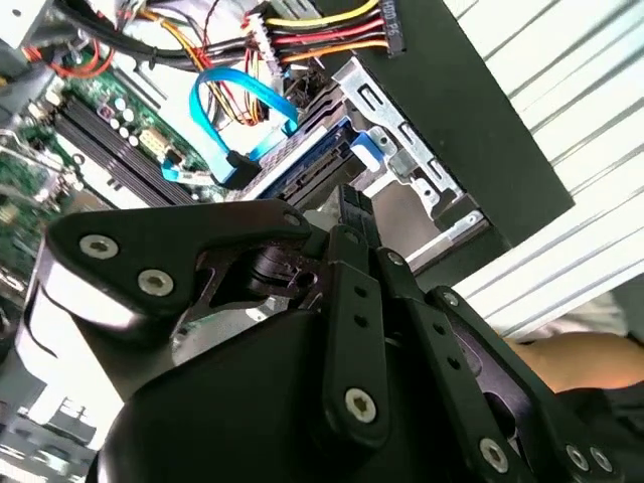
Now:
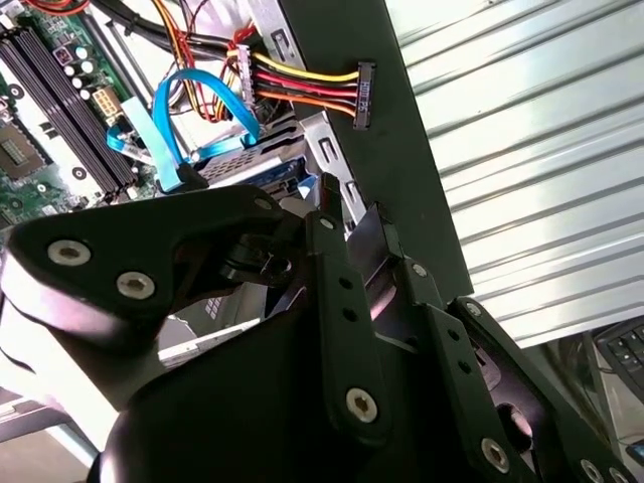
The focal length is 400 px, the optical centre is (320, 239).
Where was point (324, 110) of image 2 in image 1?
[353, 54]
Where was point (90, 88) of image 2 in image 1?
[136, 133]
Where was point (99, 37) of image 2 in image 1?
[131, 85]
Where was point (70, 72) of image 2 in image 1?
[116, 125]
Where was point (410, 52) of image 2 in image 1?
out of view
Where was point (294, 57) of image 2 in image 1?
[307, 11]
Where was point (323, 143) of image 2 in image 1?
[363, 91]
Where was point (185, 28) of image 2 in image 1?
[201, 44]
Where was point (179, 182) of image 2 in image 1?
[232, 169]
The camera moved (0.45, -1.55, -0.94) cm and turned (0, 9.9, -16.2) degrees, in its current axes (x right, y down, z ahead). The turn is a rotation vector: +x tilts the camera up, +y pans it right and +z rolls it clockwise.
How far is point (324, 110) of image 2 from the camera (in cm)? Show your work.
In image 1: (353, 54)
Lens distortion: small
With the camera's turn undone = (353, 54) rotated by (0, -9.9, 16.2) degrees = (335, 63)
Disparity in y = 63 - 110 = -47 px
Pixels from centre = 63 - 239 = -176 px
Depth = (focal length × move down - pixels from centre × move ahead) / disparity = (400 × (-1.55) - (-176) × (-0.94)) / (-47) = (-620 - 165.44) / (-47) = -785.44 / (-47) = 16.7 cm
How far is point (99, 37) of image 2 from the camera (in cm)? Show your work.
In image 1: (131, 85)
Lens distortion: small
With the camera's turn undone = (131, 85) rotated by (0, -9.9, 16.2) degrees = (97, 9)
Disparity in y = 9 - 37 = -28 px
Pixels from centre = 9 - 239 = -230 px
Depth = (focal length × move down - pixels from centre × move ahead) / disparity = (400 × (-1.55) - (-230) × (-0.94)) / (-28) = (-620 - 216.2) / (-28) = -836.2 / (-28) = 29.9 cm
